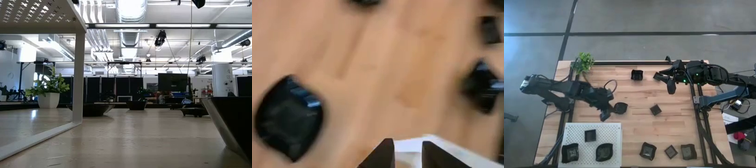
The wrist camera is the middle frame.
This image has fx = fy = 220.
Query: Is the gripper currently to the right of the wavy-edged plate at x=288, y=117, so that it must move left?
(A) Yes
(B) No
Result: A
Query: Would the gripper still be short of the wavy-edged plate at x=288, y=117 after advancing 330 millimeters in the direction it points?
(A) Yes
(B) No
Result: B
